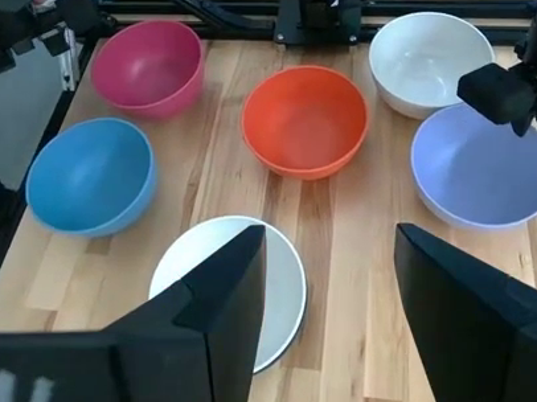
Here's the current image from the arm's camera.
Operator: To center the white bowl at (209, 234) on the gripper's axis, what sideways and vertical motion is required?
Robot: left: 9.9 cm and down: 16.5 cm
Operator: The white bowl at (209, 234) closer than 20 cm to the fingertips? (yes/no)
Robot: no
